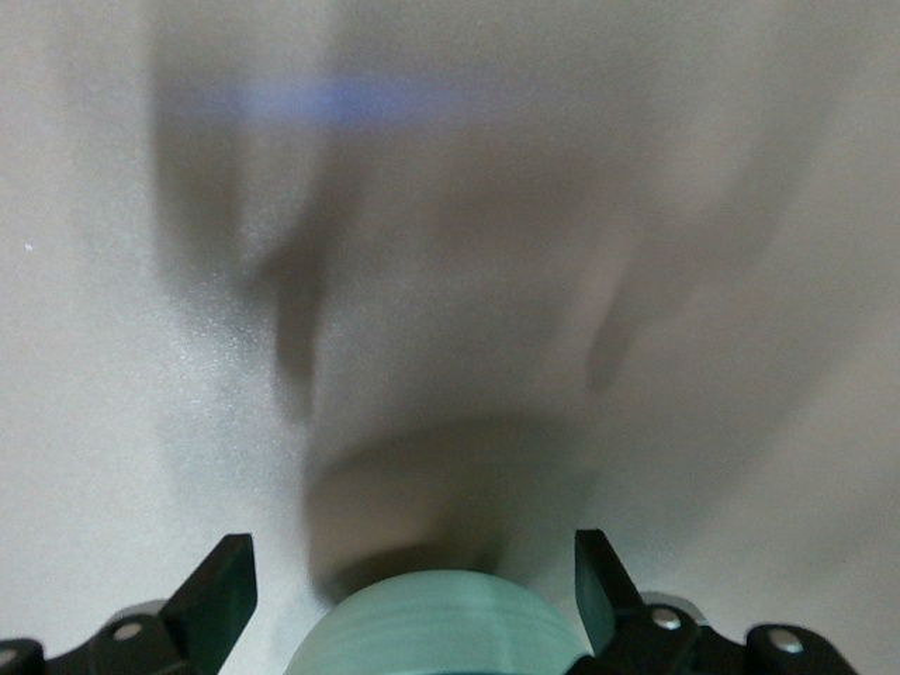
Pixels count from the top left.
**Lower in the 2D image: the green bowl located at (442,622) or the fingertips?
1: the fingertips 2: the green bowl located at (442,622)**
2

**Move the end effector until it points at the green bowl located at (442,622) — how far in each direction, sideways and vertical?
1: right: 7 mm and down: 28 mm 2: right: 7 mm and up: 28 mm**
1

